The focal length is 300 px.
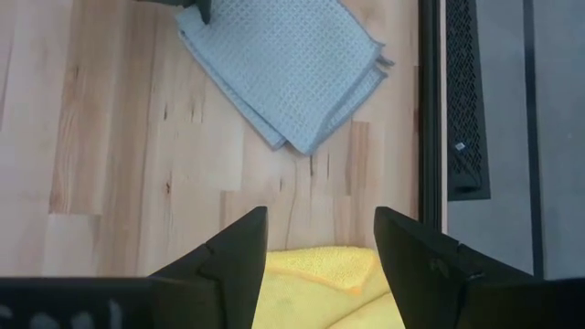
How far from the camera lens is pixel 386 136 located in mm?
374

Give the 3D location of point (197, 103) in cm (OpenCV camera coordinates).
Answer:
(-10.2, -6.7, 31.5)

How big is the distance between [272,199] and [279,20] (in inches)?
8.21

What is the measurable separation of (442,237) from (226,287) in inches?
2.21

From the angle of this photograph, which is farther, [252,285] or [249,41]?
[249,41]

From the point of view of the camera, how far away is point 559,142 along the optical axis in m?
1.631

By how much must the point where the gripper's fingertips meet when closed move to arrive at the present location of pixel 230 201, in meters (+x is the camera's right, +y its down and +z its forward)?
(-0.078, 0.019, 0.208)

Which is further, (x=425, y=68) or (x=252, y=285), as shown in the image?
(x=425, y=68)

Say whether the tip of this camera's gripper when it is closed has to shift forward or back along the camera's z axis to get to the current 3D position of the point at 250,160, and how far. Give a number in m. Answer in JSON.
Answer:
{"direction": "forward", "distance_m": 0.217}

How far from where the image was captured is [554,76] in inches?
65.48

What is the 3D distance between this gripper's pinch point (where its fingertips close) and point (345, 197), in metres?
0.250

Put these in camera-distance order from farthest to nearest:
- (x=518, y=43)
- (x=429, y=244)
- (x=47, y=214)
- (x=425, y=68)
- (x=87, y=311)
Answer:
(x=518, y=43) > (x=425, y=68) > (x=47, y=214) > (x=429, y=244) > (x=87, y=311)

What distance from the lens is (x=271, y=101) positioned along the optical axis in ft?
1.106

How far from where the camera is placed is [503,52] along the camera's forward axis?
5.166 feet

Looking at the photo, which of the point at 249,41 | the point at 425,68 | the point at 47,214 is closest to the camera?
the point at 47,214

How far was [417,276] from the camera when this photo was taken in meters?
0.076

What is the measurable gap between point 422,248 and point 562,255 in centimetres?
209.4

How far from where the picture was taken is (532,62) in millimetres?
1627

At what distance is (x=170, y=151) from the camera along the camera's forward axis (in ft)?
0.998

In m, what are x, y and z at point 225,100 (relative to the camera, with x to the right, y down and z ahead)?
(-0.075, -0.072, 0.323)

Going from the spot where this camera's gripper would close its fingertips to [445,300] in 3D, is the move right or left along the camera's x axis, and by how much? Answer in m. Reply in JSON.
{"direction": "right", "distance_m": 0.023}

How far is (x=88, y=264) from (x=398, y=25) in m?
0.450

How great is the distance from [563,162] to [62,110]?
7.137ft

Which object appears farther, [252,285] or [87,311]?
[252,285]

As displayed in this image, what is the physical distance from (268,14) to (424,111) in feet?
0.748

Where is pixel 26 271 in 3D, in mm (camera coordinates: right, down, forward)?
(-240, 94, 263)

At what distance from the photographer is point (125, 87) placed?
29.7 cm
